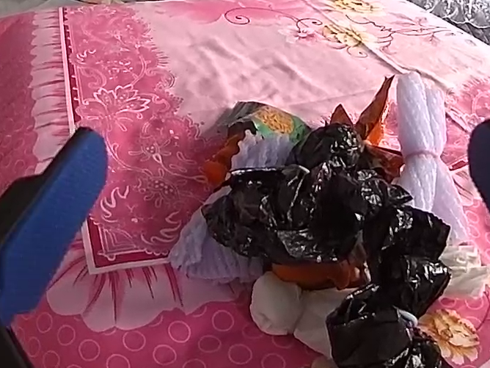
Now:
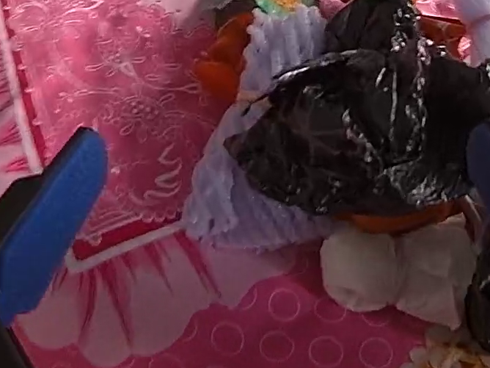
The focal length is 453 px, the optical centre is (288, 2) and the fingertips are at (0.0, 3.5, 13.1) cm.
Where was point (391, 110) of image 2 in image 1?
[292, 200]
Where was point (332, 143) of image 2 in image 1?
[252, 212]
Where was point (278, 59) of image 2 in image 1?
[251, 165]
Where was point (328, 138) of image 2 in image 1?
[250, 209]
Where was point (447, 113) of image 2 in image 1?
[337, 211]
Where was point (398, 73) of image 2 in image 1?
[304, 179]
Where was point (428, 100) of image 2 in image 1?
[324, 200]
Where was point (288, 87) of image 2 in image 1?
[241, 179]
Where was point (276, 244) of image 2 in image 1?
[224, 278]
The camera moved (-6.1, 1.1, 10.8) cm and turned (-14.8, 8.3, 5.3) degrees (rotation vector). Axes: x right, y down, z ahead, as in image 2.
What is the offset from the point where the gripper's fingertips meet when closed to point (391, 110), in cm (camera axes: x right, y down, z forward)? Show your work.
Same point in image 1: (292, 200)
Lens distortion: noticeable, but triangulation still works here
Without the rotation = (292, 200) rotated by (14.8, -8.3, -5.3) degrees = (240, 75)
Shift in x = 240 − 391 = -151 px
Pixels from centre = 240 − 288 = -48 px
Depth = (focal length × move right − pixels from centre × move ahead) ÷ shift = (453 × (-6.1) − (-48) × 10.8) ÷ (-151) = (-2763.3 − (-518.4)) ÷ (-151) = -2244.9 ÷ (-151) = 14.9 cm
Right of the camera ≈ 3.5 cm
Down from the camera ≈ 3.6 cm
Offset = (right, down, depth) − fingertips = (3.5, 3.6, 14.9) − (0.0, 3.5, 13.1) = (3.5, 0.1, 1.8) cm
Between the fingers? no
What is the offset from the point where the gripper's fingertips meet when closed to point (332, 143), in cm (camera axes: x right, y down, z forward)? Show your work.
Same point in image 1: (252, 212)
Lens distortion: noticeable, but triangulation still works here
Without the rotation = (252, 212) rotated by (14.8, -8.3, -5.3) degrees = (203, 90)
Shift in x = 203 − 332 = -129 px
Pixels from centre = 203 − 288 = -85 px
Depth = (focal length × move right − pixels from centre × move ahead) ÷ shift = (453 × (-6.1) − (-85) × 10.8) ÷ (-129) = (-2763.3 − (-918)) ÷ (-129) = -1845.3 ÷ (-129) = 14.3 cm
Right of the camera = (x − centre x) × depth ÷ focal length = (332 − 288) × 14.3 ÷ 453 = 1.4 cm
Down from the camera = (y − centre y) × depth ÷ focal length = (143 − 2) × 14.3 ÷ 453 = 4.5 cm
Offset = (right, down, depth) − fingertips = (1.4, 4.5, 14.3) − (0.0, 3.5, 13.1) = (1.4, 1.0, 1.2) cm
Between the fingers? maybe
